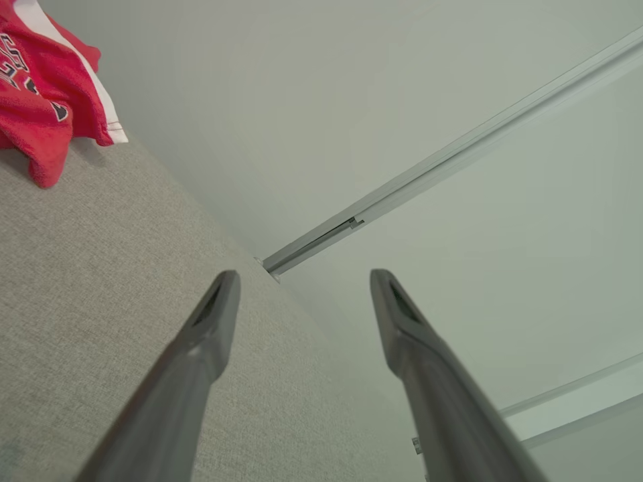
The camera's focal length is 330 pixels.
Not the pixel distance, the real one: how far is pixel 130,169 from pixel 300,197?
Approx. 42.4 centimeters
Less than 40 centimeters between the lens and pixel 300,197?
No
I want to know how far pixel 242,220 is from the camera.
Approx. 73.4 centimeters
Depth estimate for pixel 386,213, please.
Approx. 76.0 centimeters
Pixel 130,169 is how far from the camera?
Approx. 31.9 centimeters
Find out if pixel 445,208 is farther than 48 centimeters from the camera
Yes
